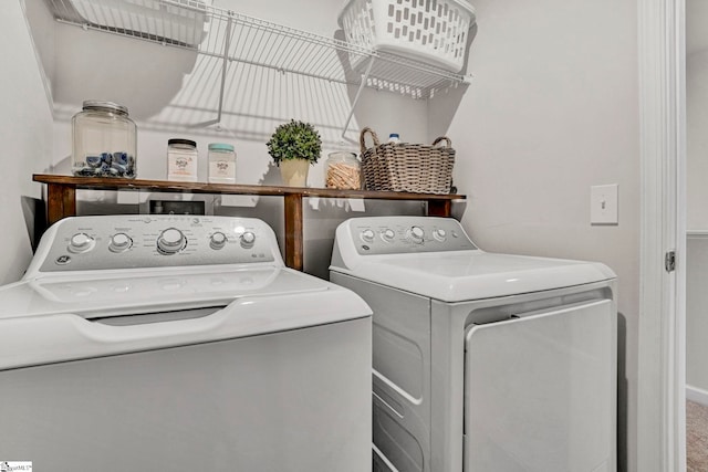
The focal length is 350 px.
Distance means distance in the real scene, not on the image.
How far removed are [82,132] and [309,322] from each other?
3.19 ft

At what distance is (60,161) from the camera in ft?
3.98

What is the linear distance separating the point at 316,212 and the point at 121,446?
1213mm

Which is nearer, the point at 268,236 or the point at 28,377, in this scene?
the point at 28,377

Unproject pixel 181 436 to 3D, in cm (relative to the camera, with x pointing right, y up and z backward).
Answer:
(-26, -30, -54)

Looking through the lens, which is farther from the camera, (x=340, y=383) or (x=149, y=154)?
(x=149, y=154)

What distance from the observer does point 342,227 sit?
1.30m

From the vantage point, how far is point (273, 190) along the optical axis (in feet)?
4.05

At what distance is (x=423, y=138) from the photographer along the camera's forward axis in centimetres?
195

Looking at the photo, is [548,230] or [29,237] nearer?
[29,237]

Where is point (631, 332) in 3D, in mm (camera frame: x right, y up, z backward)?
(873, -303, -1113)

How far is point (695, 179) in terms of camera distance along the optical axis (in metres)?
2.24

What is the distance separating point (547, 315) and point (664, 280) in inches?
18.0

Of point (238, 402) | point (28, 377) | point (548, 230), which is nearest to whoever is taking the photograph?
point (28, 377)

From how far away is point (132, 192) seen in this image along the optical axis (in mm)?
1301

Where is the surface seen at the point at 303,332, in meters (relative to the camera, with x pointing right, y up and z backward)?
(-0.09, -0.17, -0.62)

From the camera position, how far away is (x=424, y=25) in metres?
1.44

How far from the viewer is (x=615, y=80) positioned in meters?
1.14

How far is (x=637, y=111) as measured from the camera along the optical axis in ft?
3.56

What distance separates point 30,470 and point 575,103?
1.63 metres

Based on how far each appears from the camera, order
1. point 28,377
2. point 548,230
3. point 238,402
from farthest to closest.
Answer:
point 548,230
point 238,402
point 28,377

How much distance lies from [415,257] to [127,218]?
92 cm

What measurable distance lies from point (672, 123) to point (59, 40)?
1960 mm
